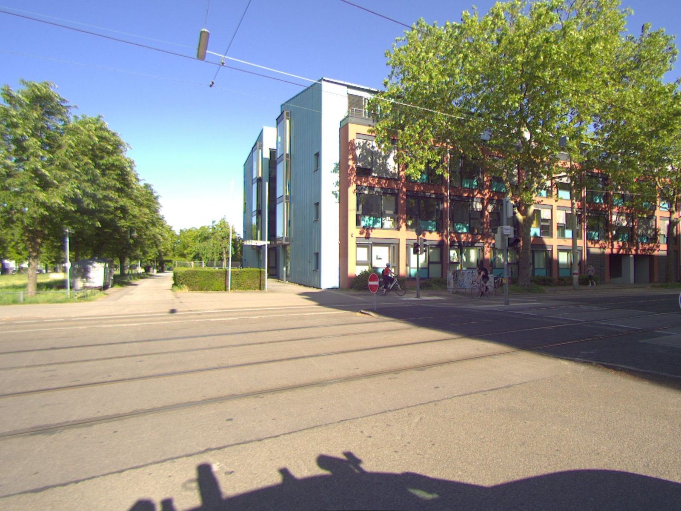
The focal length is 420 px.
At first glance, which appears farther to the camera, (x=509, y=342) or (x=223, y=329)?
(x=223, y=329)

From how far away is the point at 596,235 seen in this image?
3692cm

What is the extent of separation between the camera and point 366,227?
27013mm

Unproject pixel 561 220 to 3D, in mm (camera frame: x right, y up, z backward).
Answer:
(18881, 2887, -34745)

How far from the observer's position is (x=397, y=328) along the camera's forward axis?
29.9 ft

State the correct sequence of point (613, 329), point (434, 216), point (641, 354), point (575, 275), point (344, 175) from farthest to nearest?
point (575, 275), point (434, 216), point (344, 175), point (613, 329), point (641, 354)

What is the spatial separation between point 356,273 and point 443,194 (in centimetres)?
923

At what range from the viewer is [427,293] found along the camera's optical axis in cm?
2290

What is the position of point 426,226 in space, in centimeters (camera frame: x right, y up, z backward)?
(609, 196, -2925)

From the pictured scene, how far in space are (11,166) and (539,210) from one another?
33859 millimetres

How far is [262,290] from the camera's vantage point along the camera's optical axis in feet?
77.3

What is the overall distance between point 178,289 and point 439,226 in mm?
17569

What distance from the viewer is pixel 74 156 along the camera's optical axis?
63.3 feet

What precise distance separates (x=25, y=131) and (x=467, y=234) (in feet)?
84.4

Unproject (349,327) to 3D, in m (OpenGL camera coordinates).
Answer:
(0.21, -1.57, -9.54)

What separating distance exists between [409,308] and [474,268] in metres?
13.8

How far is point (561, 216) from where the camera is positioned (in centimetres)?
3486

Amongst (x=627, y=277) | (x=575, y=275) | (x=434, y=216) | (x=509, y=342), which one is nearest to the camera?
(x=509, y=342)

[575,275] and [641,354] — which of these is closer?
[641,354]

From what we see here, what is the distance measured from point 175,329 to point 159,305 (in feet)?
24.9

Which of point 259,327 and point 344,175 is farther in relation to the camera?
point 344,175

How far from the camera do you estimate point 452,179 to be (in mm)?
30924

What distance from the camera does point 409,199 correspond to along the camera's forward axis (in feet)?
110
